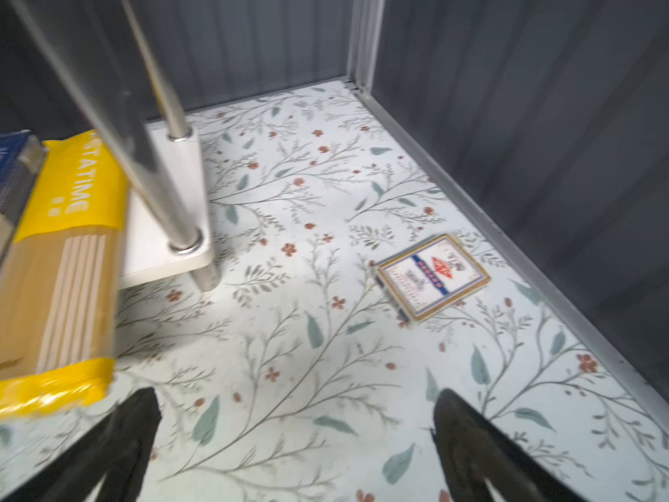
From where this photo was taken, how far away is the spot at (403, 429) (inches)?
It's roughly 9.0 in from the lens.
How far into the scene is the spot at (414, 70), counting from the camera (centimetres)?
The depth is 45.1 cm.
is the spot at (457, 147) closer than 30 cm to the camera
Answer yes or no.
No.
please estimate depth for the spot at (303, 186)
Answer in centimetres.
Maybe 37.0 cm.
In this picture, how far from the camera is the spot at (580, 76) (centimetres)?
Close to 27.7 cm.
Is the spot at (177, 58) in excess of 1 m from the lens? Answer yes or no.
No.
